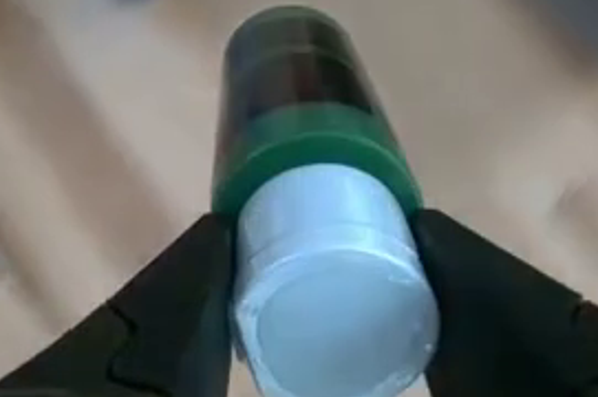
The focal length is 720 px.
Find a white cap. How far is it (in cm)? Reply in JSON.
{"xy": [332, 294], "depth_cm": 8.7}
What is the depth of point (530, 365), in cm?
6.5
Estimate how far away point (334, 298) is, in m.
0.09
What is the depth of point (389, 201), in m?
0.10
